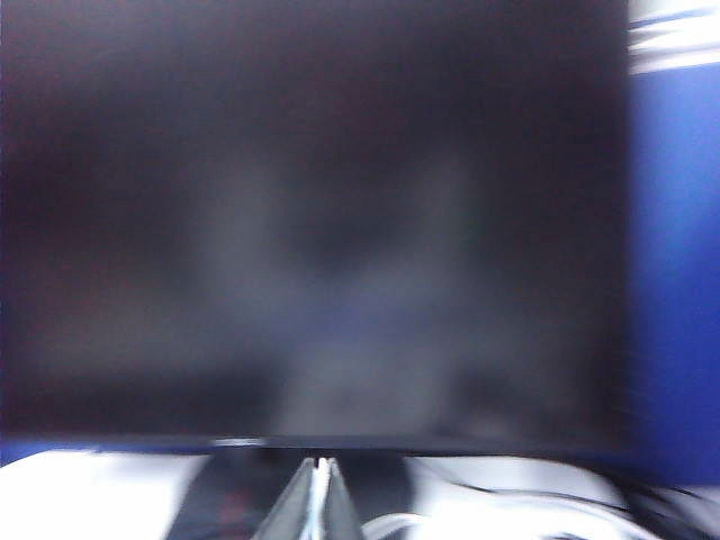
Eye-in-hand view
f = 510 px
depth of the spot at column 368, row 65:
28.6 centimeters.
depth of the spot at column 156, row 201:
33.8 centimeters.
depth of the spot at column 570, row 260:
31.5 centimeters.
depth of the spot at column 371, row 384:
38.0 centimeters.
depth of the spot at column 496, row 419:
37.6 centimeters.
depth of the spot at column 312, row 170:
31.6 centimeters.
